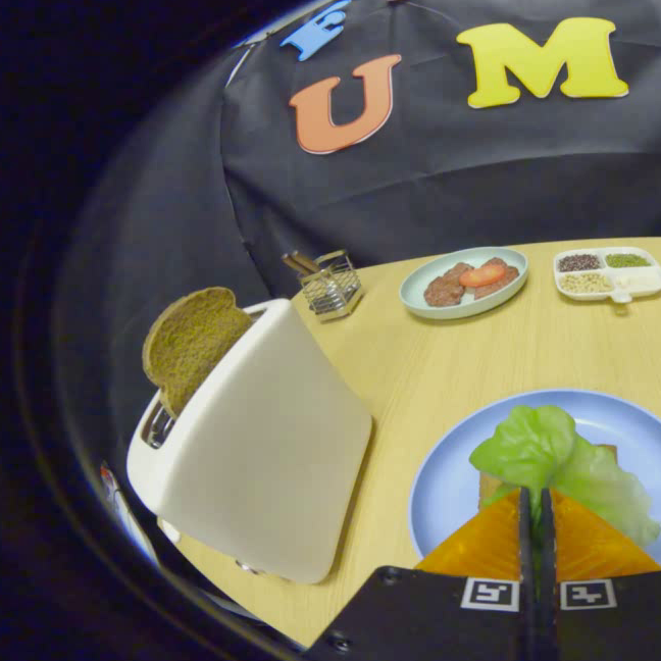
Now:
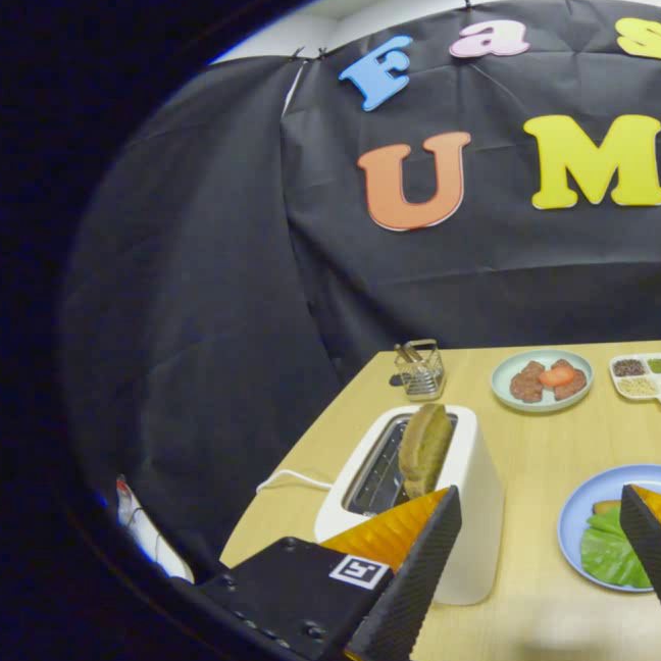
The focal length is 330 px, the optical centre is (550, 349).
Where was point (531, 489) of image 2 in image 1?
[411, 423]
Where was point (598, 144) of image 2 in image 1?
[541, 43]
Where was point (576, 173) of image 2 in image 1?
[517, 71]
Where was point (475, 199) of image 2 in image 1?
[406, 109]
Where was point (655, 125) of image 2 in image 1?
[608, 26]
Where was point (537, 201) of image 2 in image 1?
[473, 101]
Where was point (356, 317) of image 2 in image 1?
[294, 250]
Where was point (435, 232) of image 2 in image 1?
[364, 147]
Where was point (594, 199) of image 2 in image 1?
[539, 93]
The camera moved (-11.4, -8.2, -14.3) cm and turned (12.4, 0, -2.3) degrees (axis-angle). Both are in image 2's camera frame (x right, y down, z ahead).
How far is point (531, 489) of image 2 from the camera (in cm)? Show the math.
Match in image 1: (411, 423)
Lens distortion: too large to triangulate
Estimated depth ≈ 41.2 cm
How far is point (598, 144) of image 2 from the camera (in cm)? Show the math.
Match in image 1: (541, 43)
Lens distortion: too large to triangulate
Estimated depth ≈ 69.2 cm
